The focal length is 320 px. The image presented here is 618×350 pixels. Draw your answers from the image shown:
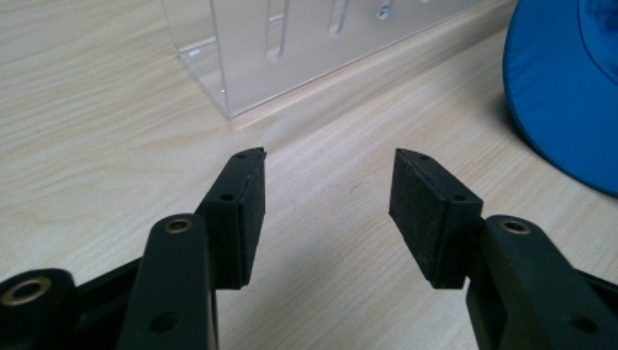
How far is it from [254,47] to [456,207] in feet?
0.38

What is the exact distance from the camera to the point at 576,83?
0.18m

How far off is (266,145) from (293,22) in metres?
0.06

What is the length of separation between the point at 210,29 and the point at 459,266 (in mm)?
196

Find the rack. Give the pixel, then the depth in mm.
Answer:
(292,44), 160 mm

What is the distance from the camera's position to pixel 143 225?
0.14 m

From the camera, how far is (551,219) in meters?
0.16

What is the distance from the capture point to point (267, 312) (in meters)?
0.12

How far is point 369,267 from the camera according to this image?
13.8 centimetres

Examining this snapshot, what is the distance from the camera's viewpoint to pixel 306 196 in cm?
15.4

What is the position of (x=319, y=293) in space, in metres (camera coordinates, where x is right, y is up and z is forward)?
(0.004, -0.049, 0.130)

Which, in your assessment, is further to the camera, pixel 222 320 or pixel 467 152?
pixel 467 152

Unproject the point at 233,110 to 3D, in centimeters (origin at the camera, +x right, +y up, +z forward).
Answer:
(-4.0, 3.5, 17.0)

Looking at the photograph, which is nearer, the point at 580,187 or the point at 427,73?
the point at 580,187

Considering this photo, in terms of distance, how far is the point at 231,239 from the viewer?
7.7cm

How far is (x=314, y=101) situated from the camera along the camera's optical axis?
18.8cm

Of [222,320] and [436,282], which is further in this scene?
[222,320]
